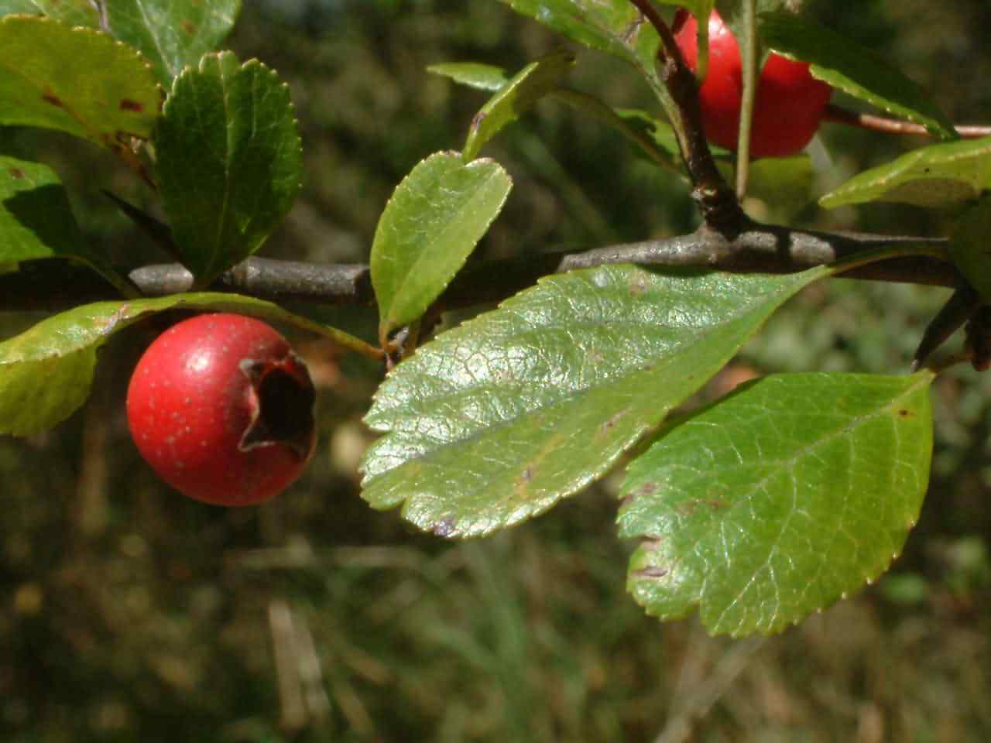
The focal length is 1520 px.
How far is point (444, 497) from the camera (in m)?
0.096
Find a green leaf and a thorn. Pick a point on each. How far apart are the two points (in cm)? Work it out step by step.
Green leaf: at (553, 388), depth ≈ 9.9 cm
Thorn: at (945, 323), depth ≈ 10.7 cm
Offset across the image ≈ 2.8 cm
Depth offset = 10.7 - 9.9 = 0.8 cm
Distance = sqrt(offset across the image^2 + depth offset^2) = sqrt(2.8^2 + 0.8^2) = 2.9 cm
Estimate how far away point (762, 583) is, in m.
0.095
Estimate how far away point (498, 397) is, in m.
0.099
